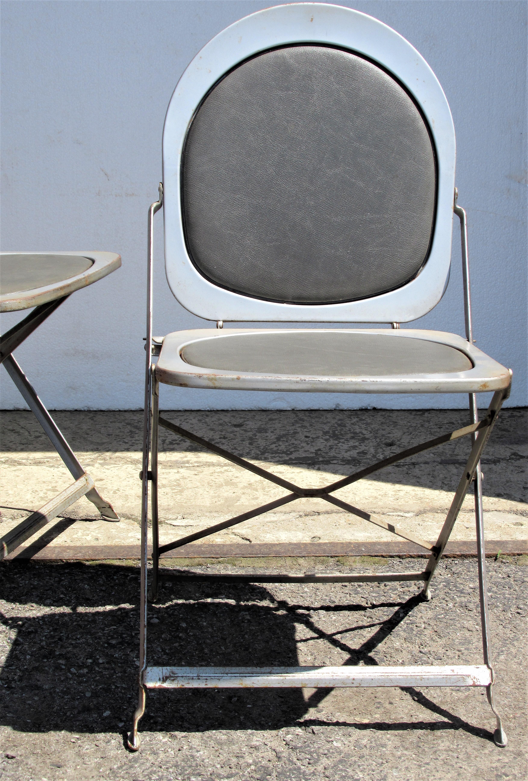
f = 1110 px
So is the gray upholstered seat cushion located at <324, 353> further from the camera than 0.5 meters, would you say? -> yes
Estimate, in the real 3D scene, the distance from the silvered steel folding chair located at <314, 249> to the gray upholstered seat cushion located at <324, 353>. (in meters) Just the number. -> 0.23
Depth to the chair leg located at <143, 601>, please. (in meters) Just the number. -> 1.22
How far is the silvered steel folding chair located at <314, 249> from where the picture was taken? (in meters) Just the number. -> 1.38
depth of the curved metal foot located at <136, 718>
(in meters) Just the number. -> 1.18
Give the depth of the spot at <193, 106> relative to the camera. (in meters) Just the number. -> 1.34
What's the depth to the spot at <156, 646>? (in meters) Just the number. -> 1.34
